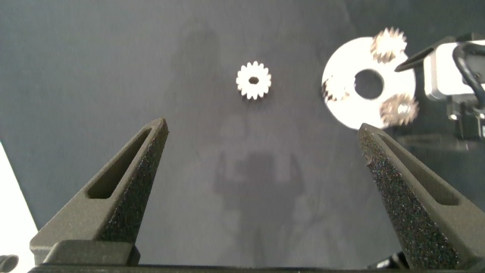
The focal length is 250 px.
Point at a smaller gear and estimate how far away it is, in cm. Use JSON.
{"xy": [399, 108], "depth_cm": 35.2}
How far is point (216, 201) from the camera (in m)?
0.38
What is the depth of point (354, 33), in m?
0.39
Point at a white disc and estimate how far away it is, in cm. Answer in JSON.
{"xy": [354, 110], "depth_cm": 37.6}
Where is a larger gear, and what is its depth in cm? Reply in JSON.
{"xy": [253, 80], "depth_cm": 37.6}
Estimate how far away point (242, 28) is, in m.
0.39
